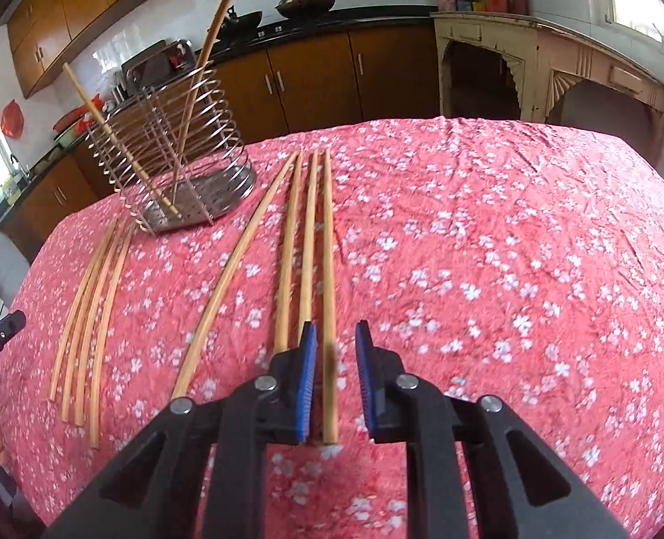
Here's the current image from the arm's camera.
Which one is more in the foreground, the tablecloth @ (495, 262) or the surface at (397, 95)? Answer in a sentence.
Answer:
From the camera's viewpoint, the closer of the tablecloth @ (495, 262) and the surface at (397, 95) is the tablecloth @ (495, 262).
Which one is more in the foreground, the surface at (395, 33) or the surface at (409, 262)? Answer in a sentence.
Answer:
From the camera's viewpoint, the closer of the surface at (395, 33) and the surface at (409, 262) is the surface at (409, 262).
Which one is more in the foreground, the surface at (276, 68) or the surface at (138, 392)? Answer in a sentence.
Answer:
From the camera's viewpoint, the closer of the surface at (276, 68) and the surface at (138, 392) is the surface at (138, 392).
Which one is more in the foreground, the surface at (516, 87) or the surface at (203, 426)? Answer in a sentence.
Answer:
From the camera's viewpoint, the closer of the surface at (516, 87) and the surface at (203, 426) is the surface at (203, 426).
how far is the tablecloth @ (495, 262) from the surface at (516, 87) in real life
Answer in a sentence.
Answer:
Going straight from the surface at (516, 87) to the tablecloth @ (495, 262) covers 65.4 centimeters.
